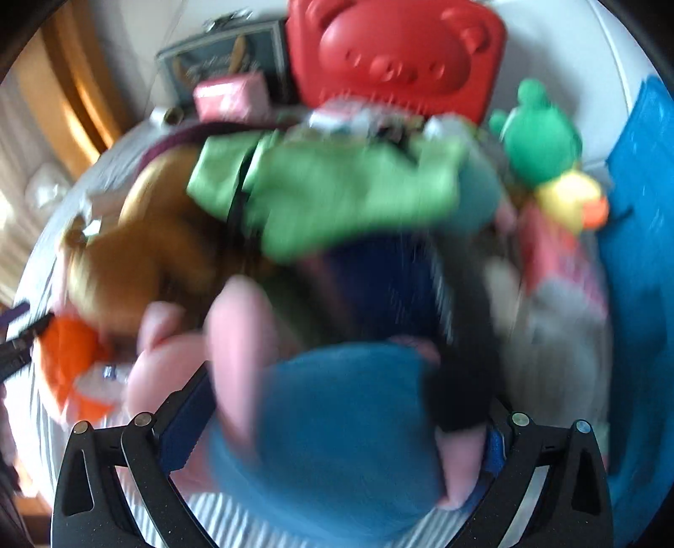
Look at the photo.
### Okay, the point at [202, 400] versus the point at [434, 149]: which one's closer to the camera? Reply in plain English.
Looking at the point at [202, 400] and the point at [434, 149], the camera sits closer to the point at [202, 400].

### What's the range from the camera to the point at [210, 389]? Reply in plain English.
Along the camera's viewing axis, the point at [210, 389] is 0.094 metres out.

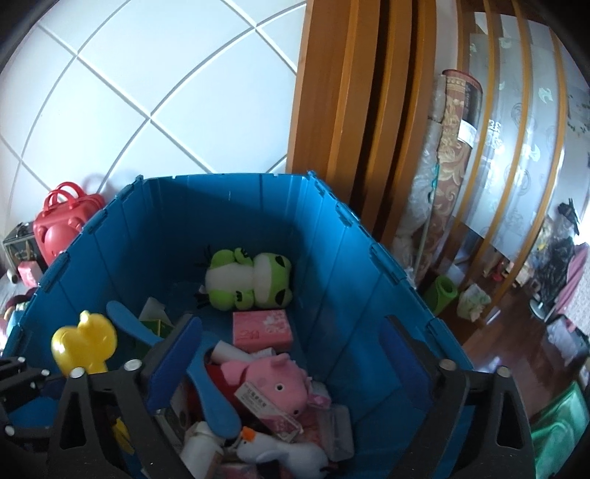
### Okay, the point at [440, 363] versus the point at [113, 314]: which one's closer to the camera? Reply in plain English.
Looking at the point at [440, 363] and the point at [113, 314], the camera sits closer to the point at [440, 363].

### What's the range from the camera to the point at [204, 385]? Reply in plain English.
Along the camera's viewing axis, the point at [204, 385] is 0.267 metres out.

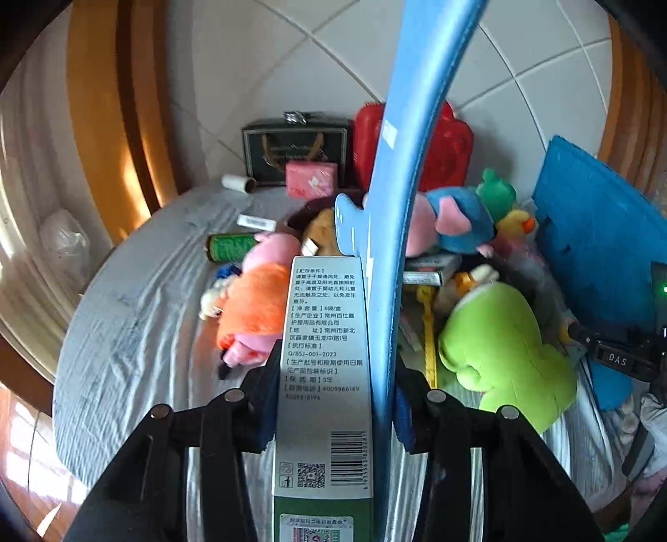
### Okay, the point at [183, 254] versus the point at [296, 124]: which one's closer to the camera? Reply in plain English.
Looking at the point at [183, 254] and the point at [296, 124], the camera sits closer to the point at [183, 254].

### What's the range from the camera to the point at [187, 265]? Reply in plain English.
Along the camera's viewing axis, the point at [187, 265] is 0.423 metres out.

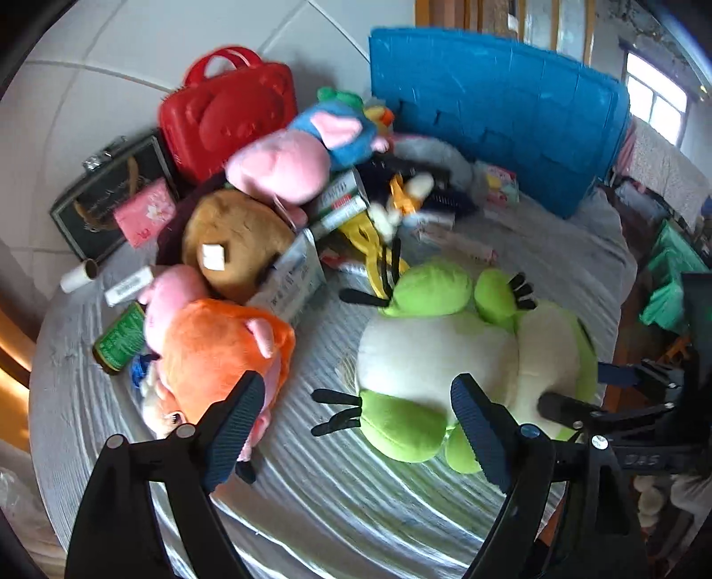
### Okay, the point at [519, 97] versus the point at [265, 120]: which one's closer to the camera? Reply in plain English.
Looking at the point at [519, 97] and the point at [265, 120], the camera sits closer to the point at [519, 97].

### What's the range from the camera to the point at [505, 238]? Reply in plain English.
Along the camera's viewing axis, the point at [505, 238] is 0.354 metres out.

